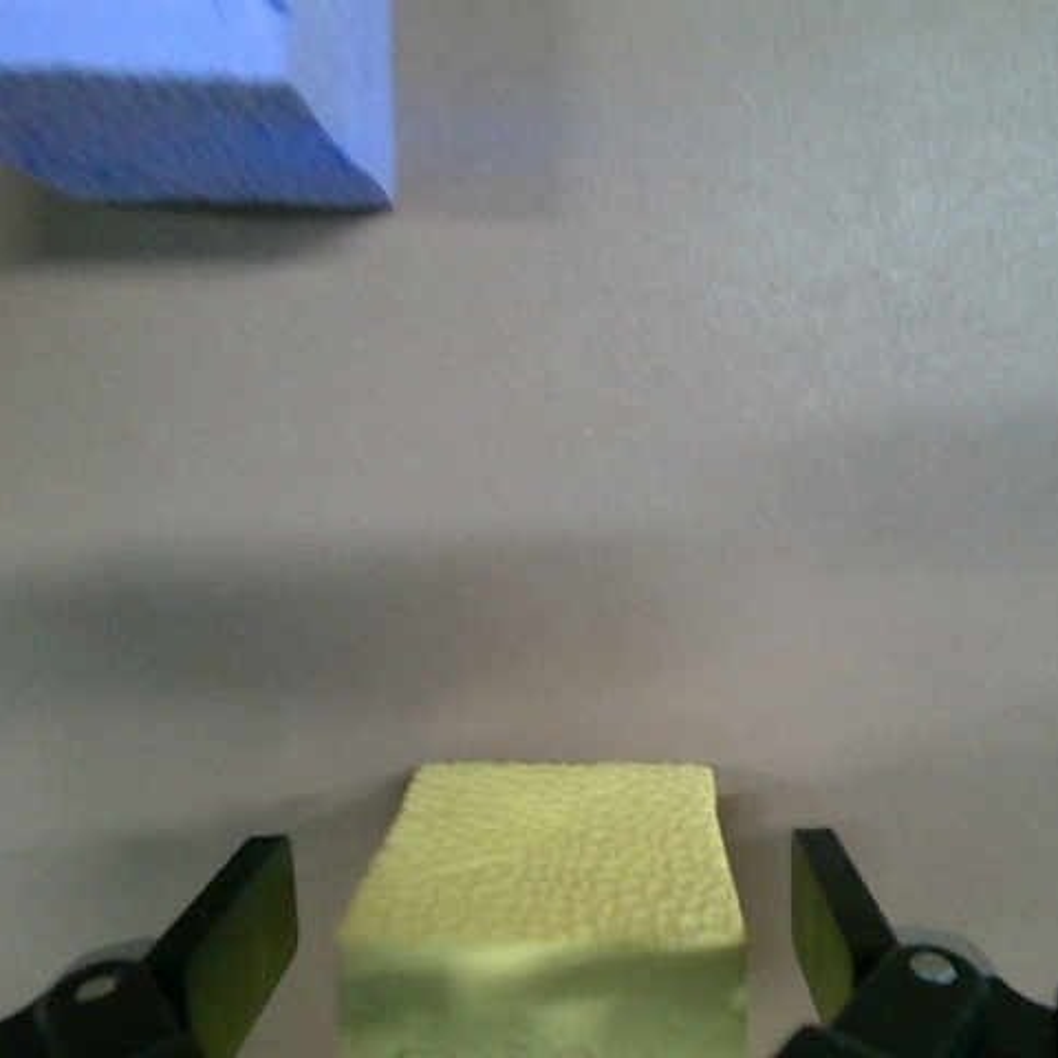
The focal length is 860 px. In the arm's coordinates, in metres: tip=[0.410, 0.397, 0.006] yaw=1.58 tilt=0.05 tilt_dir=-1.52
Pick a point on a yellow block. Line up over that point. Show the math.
Yellow block: at (547, 904)
Spot straight below the gripper: (546, 843)
Offset right in the picture ≈ 0.005 m
Offset up in the picture ≈ 0.011 m, ignoring height (the point only appears below the landing spot because of the viewpoint)
Picture right, in the arm's axes = (cos(yaw), sin(yaw)) = (cos(1.58), sin(1.58)) = (-0.009, 1.000)
Picture up, in the arm's axes = (-sin(yaw), cos(yaw)) = (-1.000, -0.009)
Move = offset right · picture right + offset up · picture up = 0.005 · (-0.009, 1.000) + 0.011 · (-1.000, -0.009) = (-0.011, 0.005) m
Target = tip + move = (0.410, 0.397) + (-0.011, 0.005) = (0.399, 0.402) m
Length of the move = √((-0.011)² + 0.005²) = 0.012 m
Lined up before moving (within 0.02 m)? 0.012 < 0.02, so yes
